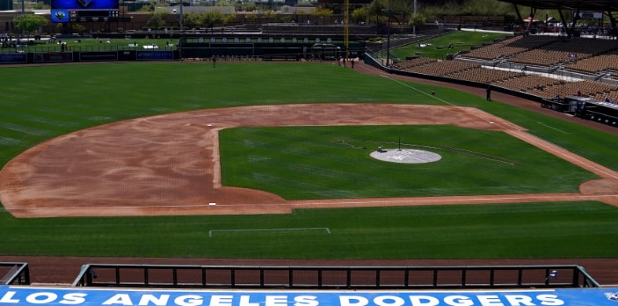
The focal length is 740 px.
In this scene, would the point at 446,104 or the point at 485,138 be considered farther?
the point at 446,104

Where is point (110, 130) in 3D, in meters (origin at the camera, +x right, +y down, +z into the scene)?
(-13.72, -1.54, 50.51)

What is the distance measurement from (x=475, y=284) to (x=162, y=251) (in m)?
11.4

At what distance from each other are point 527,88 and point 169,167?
1648 inches

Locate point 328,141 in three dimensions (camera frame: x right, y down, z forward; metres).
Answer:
(1.24, -0.76, 47.49)

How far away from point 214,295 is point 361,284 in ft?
22.1

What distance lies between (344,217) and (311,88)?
43621 mm

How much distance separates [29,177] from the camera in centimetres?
3780

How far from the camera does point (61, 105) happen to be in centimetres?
5989

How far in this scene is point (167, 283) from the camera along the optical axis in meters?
24.2

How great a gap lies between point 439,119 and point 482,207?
2347cm

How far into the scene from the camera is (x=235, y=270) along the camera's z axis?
23243 mm

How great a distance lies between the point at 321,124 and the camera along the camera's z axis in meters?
53.7

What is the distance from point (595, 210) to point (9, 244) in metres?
24.7

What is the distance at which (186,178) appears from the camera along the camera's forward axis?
3801 centimetres

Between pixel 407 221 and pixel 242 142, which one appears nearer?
pixel 407 221

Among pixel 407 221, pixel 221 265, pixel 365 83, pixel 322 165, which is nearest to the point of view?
pixel 221 265

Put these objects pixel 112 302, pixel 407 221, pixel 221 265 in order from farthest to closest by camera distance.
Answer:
pixel 407 221, pixel 221 265, pixel 112 302

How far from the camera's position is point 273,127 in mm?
52073

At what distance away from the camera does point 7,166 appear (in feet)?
131

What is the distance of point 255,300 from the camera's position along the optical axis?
18607 millimetres

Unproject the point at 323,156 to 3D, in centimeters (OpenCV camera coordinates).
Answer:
(86, 24, 4290)

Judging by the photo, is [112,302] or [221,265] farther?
[221,265]
